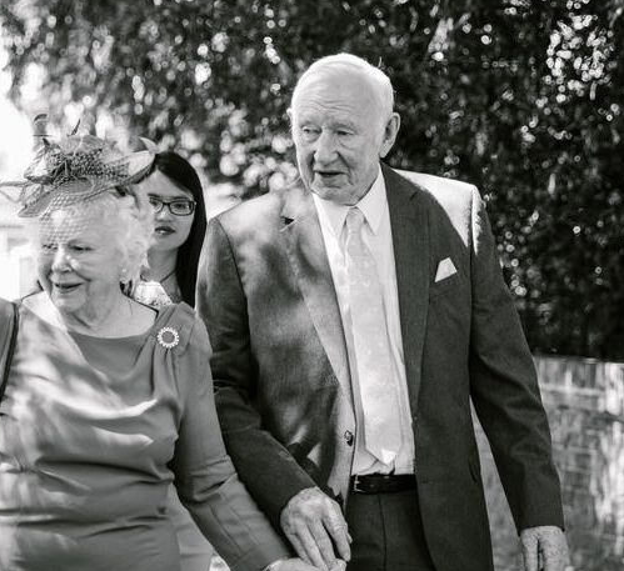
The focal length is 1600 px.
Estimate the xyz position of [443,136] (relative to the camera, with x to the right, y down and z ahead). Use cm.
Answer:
(77, -87, 935)

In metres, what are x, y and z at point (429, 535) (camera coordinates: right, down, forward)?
(0.29, 0.63, 3.98)

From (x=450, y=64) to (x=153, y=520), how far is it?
17.7ft

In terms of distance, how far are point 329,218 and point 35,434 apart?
1011mm

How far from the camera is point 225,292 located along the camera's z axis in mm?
4166

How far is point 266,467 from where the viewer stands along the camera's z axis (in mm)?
3966

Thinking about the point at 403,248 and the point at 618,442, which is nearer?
the point at 403,248

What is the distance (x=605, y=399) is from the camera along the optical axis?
873cm

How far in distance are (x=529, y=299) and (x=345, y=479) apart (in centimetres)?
695

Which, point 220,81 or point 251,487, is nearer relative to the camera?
point 251,487

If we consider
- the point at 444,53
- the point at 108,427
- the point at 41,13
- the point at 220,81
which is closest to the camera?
the point at 108,427

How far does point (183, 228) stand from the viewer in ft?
17.9

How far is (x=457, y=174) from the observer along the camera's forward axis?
9.85 meters

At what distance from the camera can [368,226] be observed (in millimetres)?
4187

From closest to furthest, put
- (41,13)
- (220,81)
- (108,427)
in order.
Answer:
(108,427) < (220,81) < (41,13)

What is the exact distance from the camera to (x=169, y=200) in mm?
5444

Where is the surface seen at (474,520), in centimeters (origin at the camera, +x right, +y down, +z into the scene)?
(42, 61, 413)

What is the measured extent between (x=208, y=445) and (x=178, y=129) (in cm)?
827

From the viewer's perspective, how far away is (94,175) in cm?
390

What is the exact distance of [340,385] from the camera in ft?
13.2

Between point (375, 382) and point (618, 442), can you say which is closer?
point (375, 382)

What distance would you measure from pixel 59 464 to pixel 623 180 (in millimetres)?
6381

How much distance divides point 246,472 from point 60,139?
949mm
